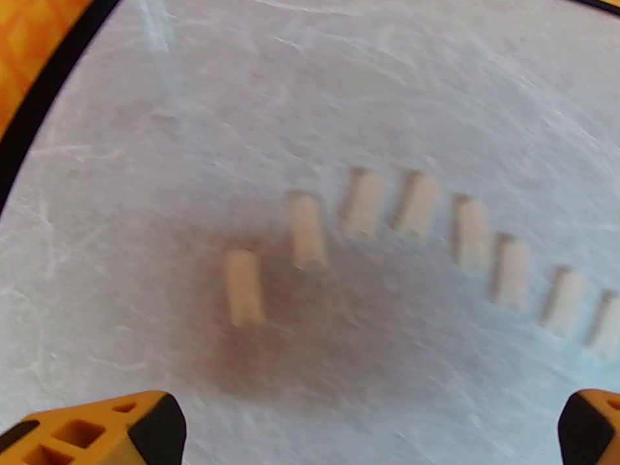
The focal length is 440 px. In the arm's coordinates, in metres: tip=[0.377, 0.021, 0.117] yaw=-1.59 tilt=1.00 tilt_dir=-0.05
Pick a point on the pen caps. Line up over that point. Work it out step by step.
Pen caps: at (470, 240)
Spot straight below the gripper: (328, 416)
Error right in the picture ~ 0.078 m
Error up in the picture ~ 0.093 m
Picture right, in the arm's axes = (cos(yaw), sin(yaw)) = (cos(-1.59), sin(-1.59)) = (-0.019, -1.000)
Picture up, in the arm's axes = (-sin(yaw), cos(yaw)) = (1.000, -0.019)
Move = error right * picture right + error up * picture up = 0.078 * (-0.019, -1.000) + 0.093 * (1.000, -0.019) = (0.092, -0.080) m
Target = tip + move = (0.377, 0.021) + (0.092, -0.080) = (0.469, -0.059) m
Distance to move = sqrt(0.092**2 + (-0.080)**2) = 0.122 m
Already lined up (within 0.02 m)? 0.122 >= 0.02, so no
